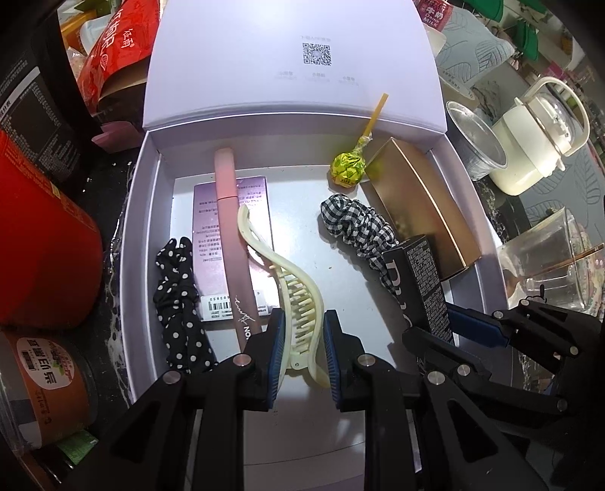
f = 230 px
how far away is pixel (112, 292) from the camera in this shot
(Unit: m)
0.126

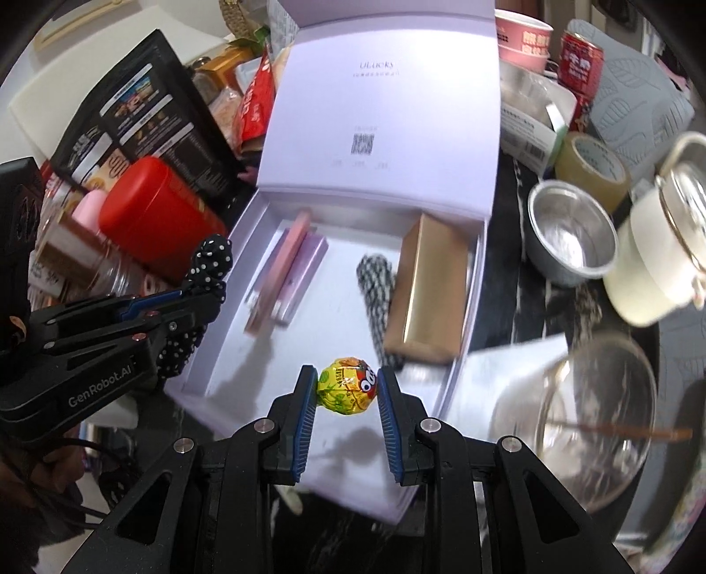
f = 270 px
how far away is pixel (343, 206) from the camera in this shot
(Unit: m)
0.235

